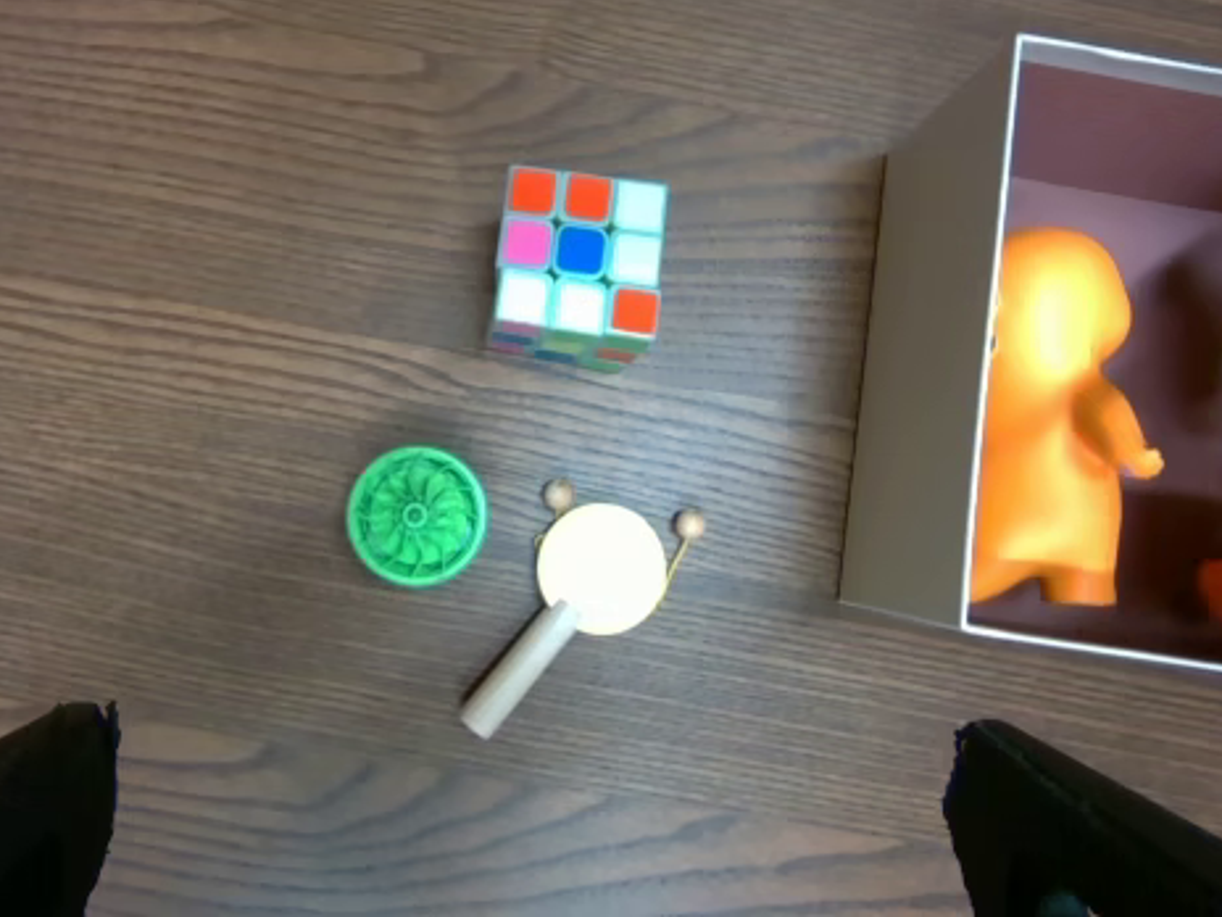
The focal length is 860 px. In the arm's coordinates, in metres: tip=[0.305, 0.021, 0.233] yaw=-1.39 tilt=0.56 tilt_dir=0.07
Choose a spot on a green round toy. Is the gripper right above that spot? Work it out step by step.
Green round toy: pixel (420, 499)
Going straight down, the gripper lands at: (493, 596)
Error right in the picture ≈ -0.028 m
Error up in the picture ≈ 0.037 m
Picture right, in the arm's axes = (cos(yaw), sin(yaw)) = (cos(-1.39), sin(-1.39)) = (0.180, -0.984)
Picture up, in the arm's axes = (-sin(yaw), cos(yaw)) = (0.984, 0.180)
Move = error right * picture right + error up * picture up = -0.028 * (0.180, -0.984) + 0.037 * (0.984, 0.180) = (0.031, 0.034) m
New position = tip + move = (0.305, 0.021) + (0.031, 0.034) = (0.336, 0.055) m
Distance to move = sqrt(0.031^2 + 0.034^2) = 0.046 m
Lined up (within 0.02 m)? 0.046 >= 0.02, so no
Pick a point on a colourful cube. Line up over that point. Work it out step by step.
Colourful cube: pixel (578, 301)
Going straight down, the gripper lands at: (493, 596)
Error right in the picture ≈ 0.027 m
Error up in the picture ≈ 0.103 m
Picture right, in the arm's axes = (cos(yaw), sin(yaw)) = (cos(-1.39), sin(-1.39)) = (0.180, -0.984)
Picture up, in the arm's axes = (-sin(yaw), cos(yaw)) = (0.984, 0.180)
Move = error right * picture right + error up * picture up = 0.027 * (0.180, -0.984) + 0.103 * (0.984, 0.180) = (0.106, -0.008) m
New position = tip + move = (0.305, 0.021) + (0.106, -0.008) = (0.411, 0.013) m
Distance to move = sqrt(0.106^2 + (-0.008)^2) = 0.106 m
Lined up before moving (within 0.02 m)? 0.106 >= 0.02, so no
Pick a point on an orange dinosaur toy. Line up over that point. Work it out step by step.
Orange dinosaur toy: pixel (1065, 433)
Going straight down, the gripper lands at: (493, 596)
Error right in the picture ≈ 0.194 m
Error up in the picture ≈ 0.059 m
Picture right, in the arm's axes = (cos(yaw), sin(yaw)) = (cos(-1.39), sin(-1.39)) = (0.180, -0.984)
Picture up, in the arm's axes = (-sin(yaw), cos(yaw)) = (0.984, 0.180)
Move = error right * picture right + error up * picture up = 0.194 * (0.180, -0.984) + 0.059 * (0.984, 0.180) = (0.093, -0.180) m
New position = tip + move = (0.305, 0.021) + (0.093, -0.180) = (0.398, -0.159) m
Distance to move = sqrt(0.093^2 + (-0.180)^2) = 0.203 m
Lined up before moving (within 0.02 m)? 0.203 >= 0.02, so no
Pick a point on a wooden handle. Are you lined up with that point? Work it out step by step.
Wooden handle: pixel (543, 639)
Going straight down, the gripper lands at: (493, 596)
Error right in the picture ≈ 0.020 m
Error up in the picture ≈ -0.015 m
Picture right, in the arm's axes = (cos(yaw), sin(yaw)) = (cos(-1.39), sin(-1.39)) = (0.180, -0.984)
Picture up, in the arm's axes = (-sin(yaw), cos(yaw)) = (0.984, 0.180)
Move = error right * picture right + error up * picture up = 0.020 * (0.180, -0.984) + (-0.015) * (0.984, 0.180) = (-0.011, -0.022) m
New position = tip + move = (0.305, 0.021) + (-0.011, -0.022) = (0.294, -0.001) m
Distance to move = sqrt((-0.011)^2 + (-0.022)^2) = 0.025 m
Lined up (within 0.02 m)? 0.025 >= 0.02, so no
